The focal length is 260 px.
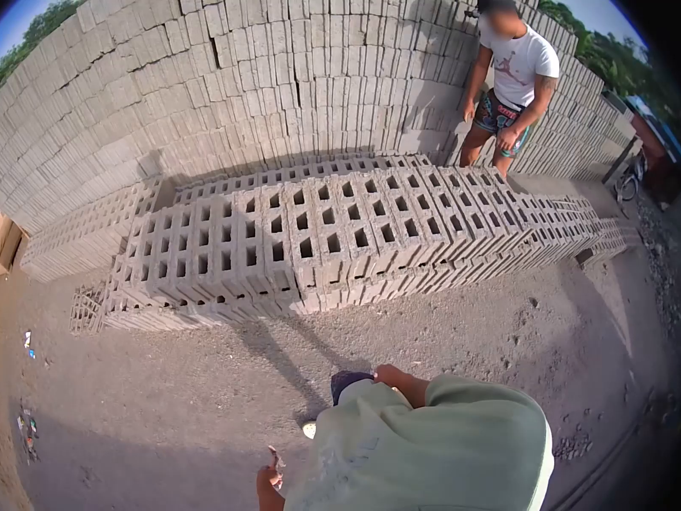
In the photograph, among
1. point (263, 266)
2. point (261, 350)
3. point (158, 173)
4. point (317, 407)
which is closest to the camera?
point (263, 266)

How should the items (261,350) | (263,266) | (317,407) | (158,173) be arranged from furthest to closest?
(158,173) → (261,350) → (317,407) → (263,266)

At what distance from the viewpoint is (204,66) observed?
0.978 metres

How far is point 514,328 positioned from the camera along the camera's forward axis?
4.632 ft

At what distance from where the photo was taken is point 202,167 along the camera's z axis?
63.82 inches

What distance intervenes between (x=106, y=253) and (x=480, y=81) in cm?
286.7

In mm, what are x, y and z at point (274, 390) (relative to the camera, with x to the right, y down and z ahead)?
(-350, 737, 1262)

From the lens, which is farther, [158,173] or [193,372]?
[158,173]

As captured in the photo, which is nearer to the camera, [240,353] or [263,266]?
[263,266]

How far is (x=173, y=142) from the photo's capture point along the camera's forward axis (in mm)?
1364

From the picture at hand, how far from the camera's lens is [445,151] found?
186.7 cm

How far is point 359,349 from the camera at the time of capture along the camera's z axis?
137.2cm

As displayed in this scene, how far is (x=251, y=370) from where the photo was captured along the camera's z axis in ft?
4.232

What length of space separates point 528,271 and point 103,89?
3052 mm

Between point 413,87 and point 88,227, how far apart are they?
2.478 m

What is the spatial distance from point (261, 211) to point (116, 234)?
1.298m

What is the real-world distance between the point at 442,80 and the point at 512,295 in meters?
1.490

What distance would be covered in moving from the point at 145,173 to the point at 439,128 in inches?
85.42

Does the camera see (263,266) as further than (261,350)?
No

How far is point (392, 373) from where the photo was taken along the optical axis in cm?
64.2

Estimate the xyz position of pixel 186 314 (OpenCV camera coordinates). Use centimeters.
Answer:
(-69.9, 26.5, 102.1)

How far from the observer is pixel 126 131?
1.113 metres

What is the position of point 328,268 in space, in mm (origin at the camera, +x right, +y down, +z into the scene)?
(-43, 45, 916)
